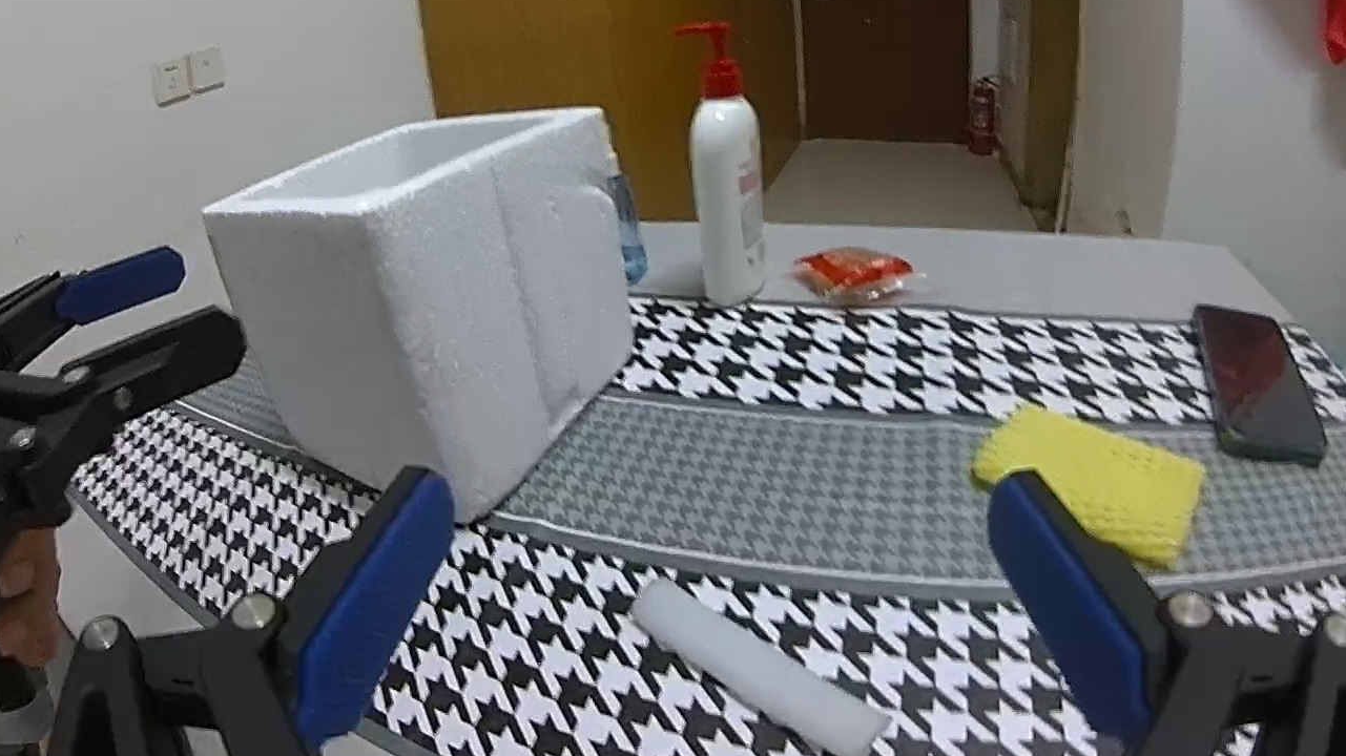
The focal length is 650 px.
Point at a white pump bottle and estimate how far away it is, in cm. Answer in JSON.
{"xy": [726, 204], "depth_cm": 43.6}
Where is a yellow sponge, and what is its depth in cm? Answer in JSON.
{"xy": [1092, 482], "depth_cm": 25.4}
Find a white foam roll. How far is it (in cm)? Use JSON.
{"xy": [756, 671], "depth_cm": 19.9}
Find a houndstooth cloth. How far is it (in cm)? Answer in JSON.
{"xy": [824, 466], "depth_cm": 31.1}
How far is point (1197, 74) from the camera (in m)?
0.998
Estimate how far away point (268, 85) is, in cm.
110.1
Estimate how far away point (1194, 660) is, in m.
0.052
